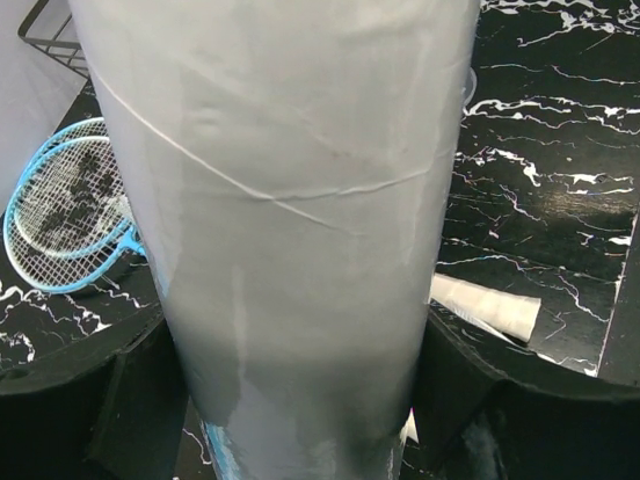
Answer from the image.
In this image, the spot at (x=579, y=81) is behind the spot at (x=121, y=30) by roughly 0.332 m.
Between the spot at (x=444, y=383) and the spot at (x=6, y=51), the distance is 0.687 m.
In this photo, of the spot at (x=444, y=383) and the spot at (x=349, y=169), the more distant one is the spot at (x=444, y=383).
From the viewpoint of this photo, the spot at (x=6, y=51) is 0.560 m away.
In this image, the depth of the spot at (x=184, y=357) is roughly 0.105 m.
